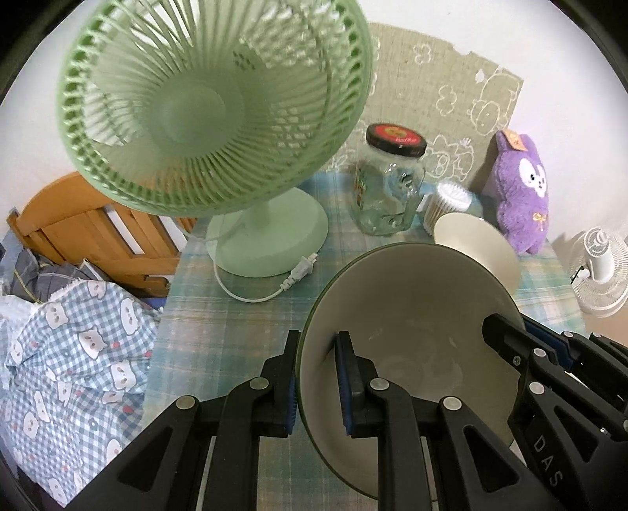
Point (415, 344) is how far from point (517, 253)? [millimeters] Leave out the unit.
329
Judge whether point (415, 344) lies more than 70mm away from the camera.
yes
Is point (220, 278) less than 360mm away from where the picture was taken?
yes
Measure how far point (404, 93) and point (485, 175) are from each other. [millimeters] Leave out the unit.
236
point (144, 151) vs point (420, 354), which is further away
point (420, 354)
